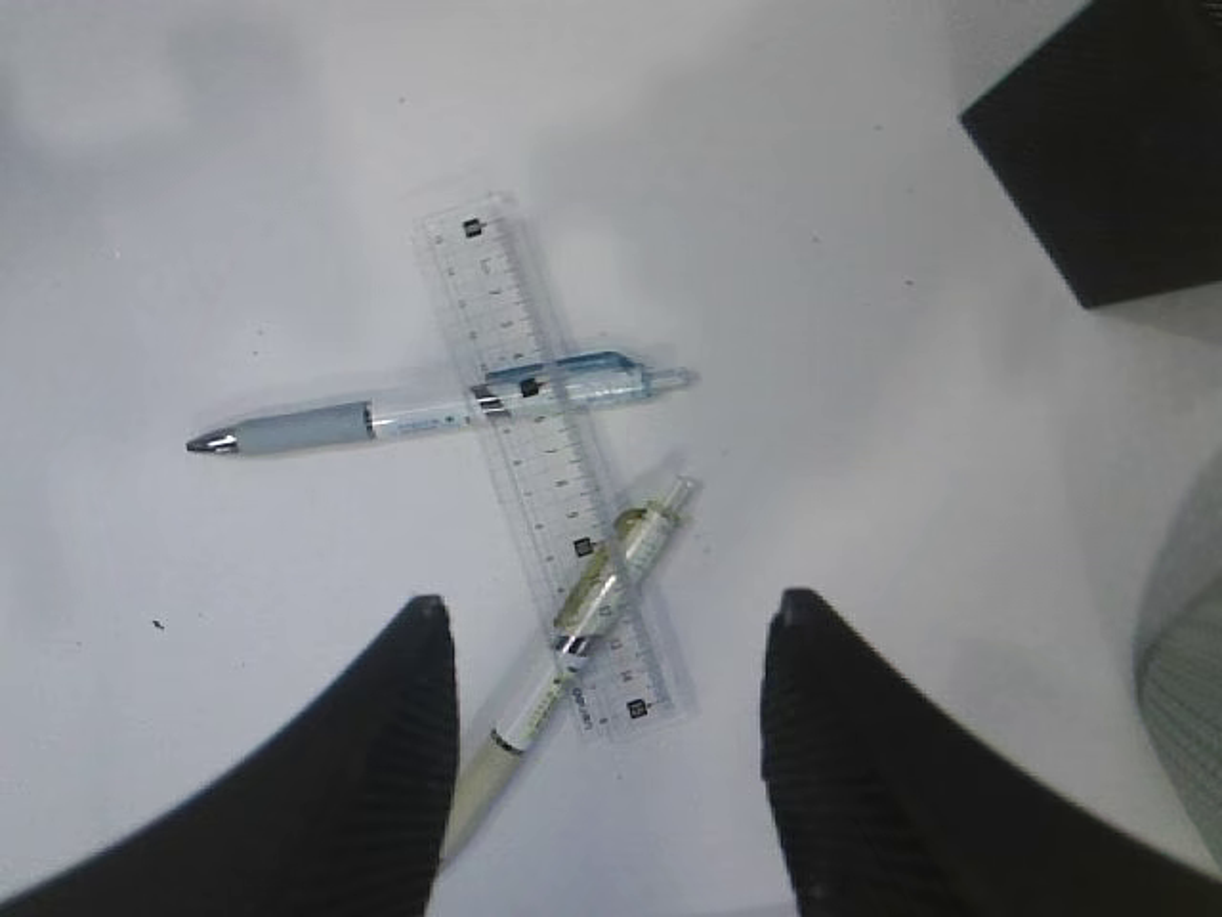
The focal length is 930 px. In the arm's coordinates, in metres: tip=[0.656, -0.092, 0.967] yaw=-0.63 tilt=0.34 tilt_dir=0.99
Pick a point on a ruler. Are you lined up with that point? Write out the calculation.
Ruler: at (545, 449)
Where the gripper would land: (604, 454)
Error right in the image ≈ -0.018 m
Error up in the image ≈ 0.001 m
Image right, in the arm's axes = (cos(yaw), sin(yaw)) = (cos(-0.63), sin(-0.63)) = (0.808, -0.589)
Image up, in the arm's axes = (-sin(yaw), cos(yaw)) = (0.589, 0.808)
Move = error right × image right + error up × image up = -0.018 × (0.808, -0.589) + 0.001 × (0.589, 0.808) = (-0.014, 0.011) m
Goal = tip + move = (0.656, -0.092) + (-0.014, 0.011) = (0.642, -0.081) m
Length of the move = √((-0.014)² + 0.011²) = 0.018 m
Lined up (within 0.02 m)? 0.018 < 0.02, so yes
